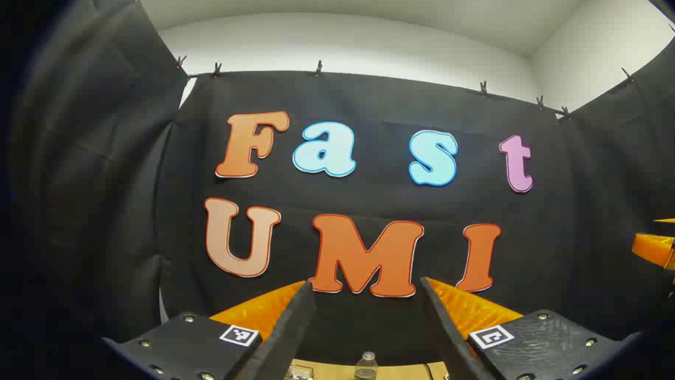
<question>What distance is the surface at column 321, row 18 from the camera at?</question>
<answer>Roughly 64.8 in.</answer>
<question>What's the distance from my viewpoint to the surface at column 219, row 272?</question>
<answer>Roughly 28.0 in.</answer>
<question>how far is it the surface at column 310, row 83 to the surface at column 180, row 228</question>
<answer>My estimate is 31.8 in.</answer>
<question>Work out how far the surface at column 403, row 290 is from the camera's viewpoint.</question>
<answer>Looks like 24.6 in.</answer>
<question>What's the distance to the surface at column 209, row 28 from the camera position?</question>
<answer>Roughly 66.9 in.</answer>
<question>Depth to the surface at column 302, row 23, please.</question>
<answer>It's about 64.9 in away.</answer>
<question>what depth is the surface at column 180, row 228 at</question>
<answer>Maybe 29.0 in.</answer>
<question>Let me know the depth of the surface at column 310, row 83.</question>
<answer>About 33.1 in from the camera.</answer>
